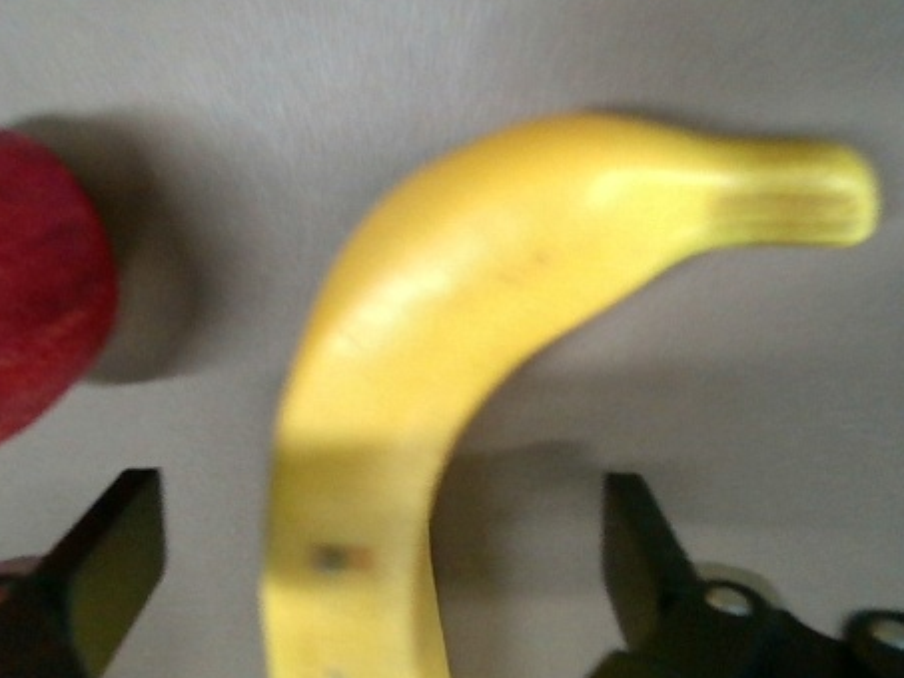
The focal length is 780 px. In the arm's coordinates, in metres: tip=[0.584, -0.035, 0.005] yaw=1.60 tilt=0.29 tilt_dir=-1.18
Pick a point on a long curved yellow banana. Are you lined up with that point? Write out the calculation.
Long curved yellow banana: pixel (525, 232)
Where the gripper would land: (382, 518)
Offset right in the picture ≈ 0.033 m
Offset up in the picture ≈ 0.067 m
Picture right, in the arm's axes = (cos(yaw), sin(yaw)) = (cos(1.60), sin(1.60)) = (-0.029, 1.000)
Picture up, in the arm's axes = (-sin(yaw), cos(yaw)) = (-1.000, -0.029)
Move = offset right * picture right + offset up * picture up = 0.033 * (-0.029, 1.000) + 0.067 * (-1.000, -0.029) = (-0.068, 0.031) m
Target = tip + move = (0.584, -0.035) + (-0.068, 0.031) = (0.516, -0.004) m
Distance to move = sqrt((-0.068)^2 + 0.031^2) = 0.075 m
Lined up (within 0.02 m)? 0.075 >= 0.02, so no
